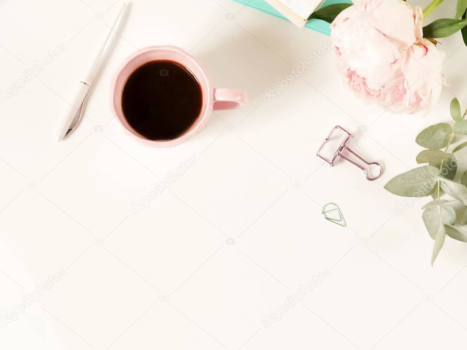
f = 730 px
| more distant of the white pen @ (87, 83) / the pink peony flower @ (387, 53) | the white pen |
